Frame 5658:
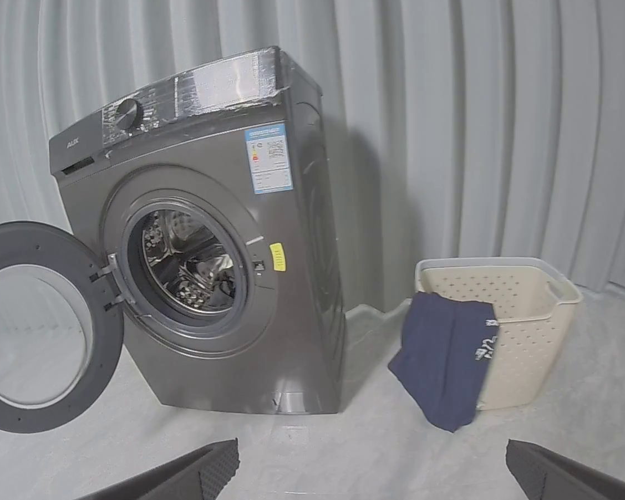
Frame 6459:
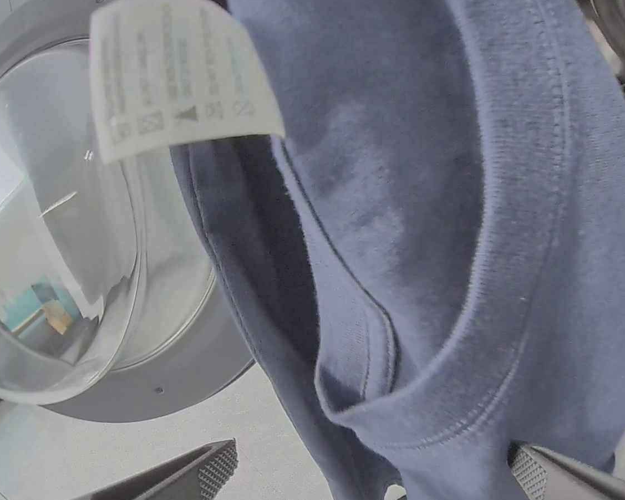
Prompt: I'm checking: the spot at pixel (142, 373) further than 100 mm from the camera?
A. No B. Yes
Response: B

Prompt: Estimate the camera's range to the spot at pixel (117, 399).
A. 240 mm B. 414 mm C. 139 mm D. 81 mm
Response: A

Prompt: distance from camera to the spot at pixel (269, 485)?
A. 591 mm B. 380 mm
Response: B

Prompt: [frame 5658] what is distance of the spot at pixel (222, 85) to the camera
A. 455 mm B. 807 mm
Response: A

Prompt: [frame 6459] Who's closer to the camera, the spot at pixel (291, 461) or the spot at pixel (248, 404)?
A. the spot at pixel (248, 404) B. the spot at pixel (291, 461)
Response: B

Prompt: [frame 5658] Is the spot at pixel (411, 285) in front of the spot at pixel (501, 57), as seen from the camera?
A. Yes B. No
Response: B

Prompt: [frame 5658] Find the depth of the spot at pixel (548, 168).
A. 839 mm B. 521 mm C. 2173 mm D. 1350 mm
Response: A

